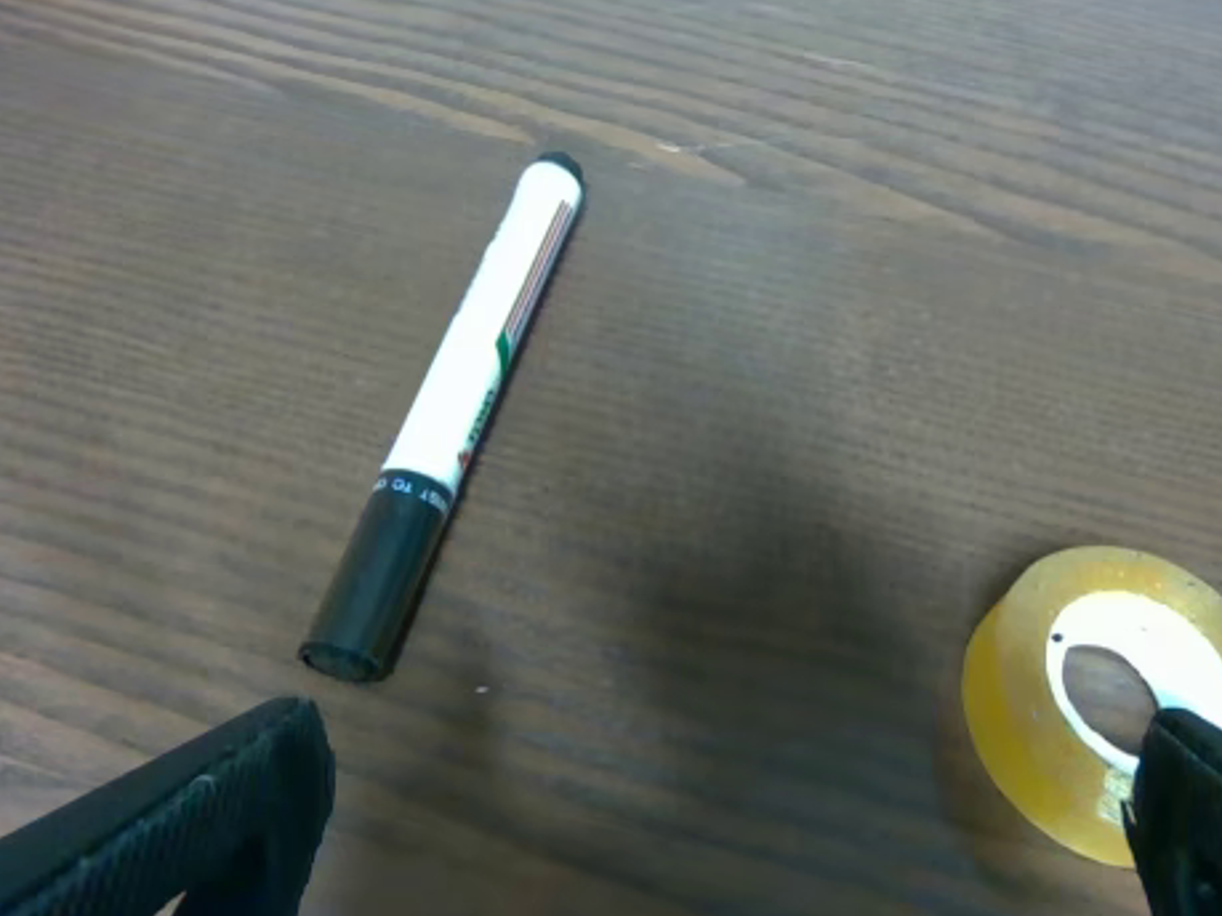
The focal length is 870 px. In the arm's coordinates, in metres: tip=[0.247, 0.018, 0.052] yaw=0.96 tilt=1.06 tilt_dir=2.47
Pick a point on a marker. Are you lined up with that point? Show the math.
Marker: pixel (374, 595)
Where the gripper would land if it went straight down: (678, 854)
Gap right in the image ≈ -0.058 m
Gap up in the image ≈ 0.041 m
Image right, in the arm's axes = (cos(yaw), sin(yaw)) = (cos(0.96), sin(0.96)) = (0.574, 0.819)
Image up, in the arm's axes = (-sin(yaw), cos(yaw)) = (-0.819, 0.574)
Move = gap right · image right + gap up · image up = -0.058 · (0.574, 0.819) + 0.041 · (-0.819, 0.574) = (-0.067, -0.024) m
Target = tip + move = (0.247, 0.018) + (-0.067, -0.024) = (0.180, -0.006) m
Length of the move = √((-0.067)² + (-0.024)²) = 0.071 m
Lined up (within 0.02 m)? 0.071 ≥ 0.02, so no
